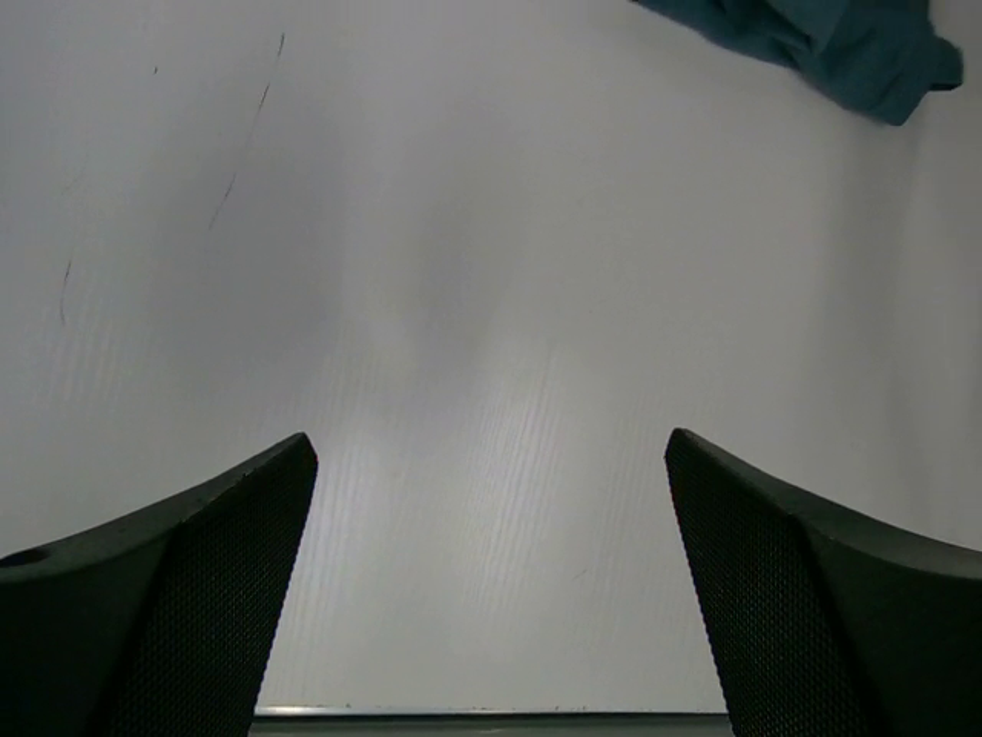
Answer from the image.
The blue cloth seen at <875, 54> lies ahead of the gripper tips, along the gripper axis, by 0.27 m.
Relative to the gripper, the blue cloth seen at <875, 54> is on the right.
